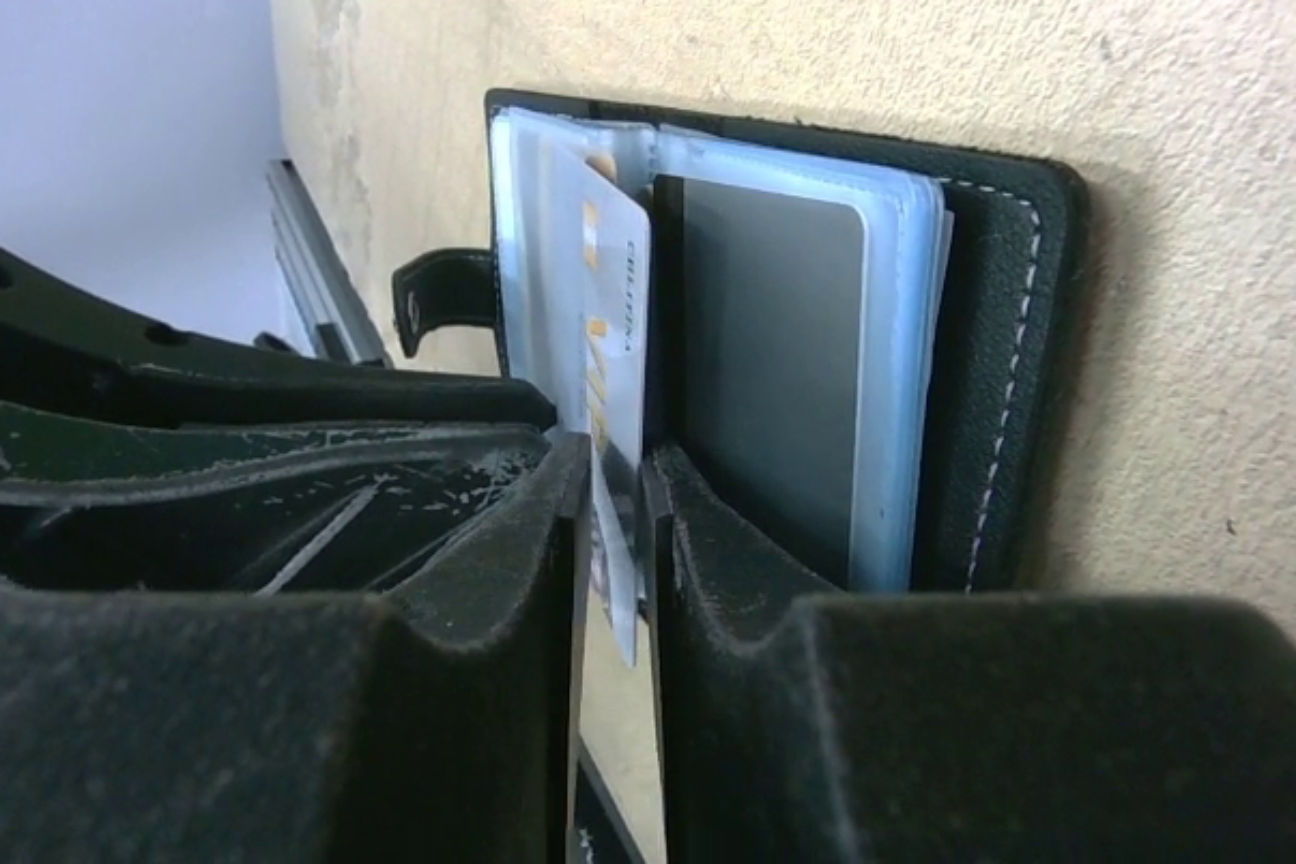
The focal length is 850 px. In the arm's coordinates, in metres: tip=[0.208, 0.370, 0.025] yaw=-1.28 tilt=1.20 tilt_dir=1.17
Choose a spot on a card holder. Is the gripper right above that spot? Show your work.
Card holder: at (1017, 261)
Going straight down, the gripper lands at: (615, 448)
Error right in the picture ~ 0.073 m
Error up in the picture ~ 0.042 m
Picture right, in the arm's axes = (cos(yaw), sin(yaw)) = (cos(-1.28), sin(-1.28)) = (0.287, -0.958)
Picture up, in the arm's axes = (-sin(yaw), cos(yaw)) = (0.958, 0.287)
Move = error right * picture right + error up * picture up = 0.073 * (0.287, -0.958) + 0.042 * (0.958, 0.287) = (0.061, -0.058) m
Target = tip + move = (0.208, 0.370) + (0.061, -0.058) = (0.269, 0.312) m
Length of the move = sqrt(0.061**2 + (-0.058)**2) = 0.084 m
Lined up (within 0.02 m)? 0.084 >= 0.02, so no
